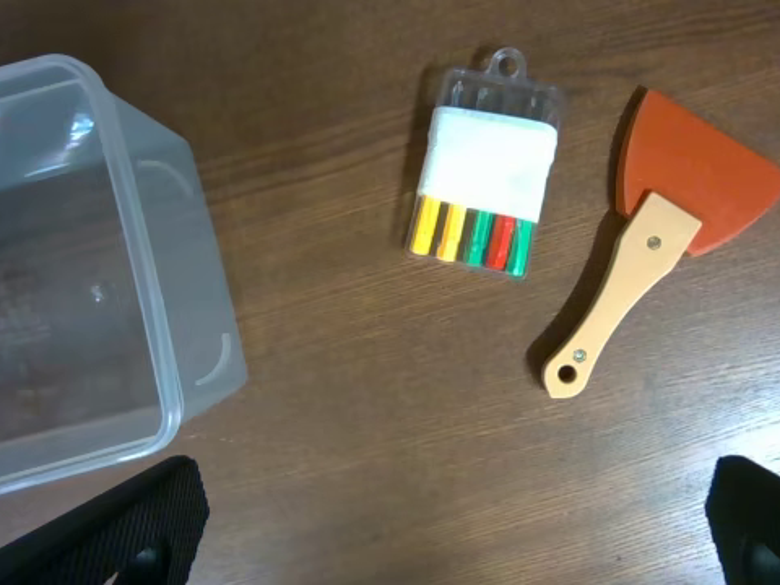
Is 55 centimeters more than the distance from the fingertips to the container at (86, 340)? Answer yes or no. yes
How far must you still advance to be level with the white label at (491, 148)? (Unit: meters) 0.231 meters
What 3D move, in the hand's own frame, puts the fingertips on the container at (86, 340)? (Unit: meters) 0.240 meters left, then 0.102 meters down, then 0.226 meters forward
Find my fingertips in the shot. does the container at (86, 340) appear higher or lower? higher
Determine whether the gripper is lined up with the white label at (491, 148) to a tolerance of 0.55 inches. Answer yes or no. no
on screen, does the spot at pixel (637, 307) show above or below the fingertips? above
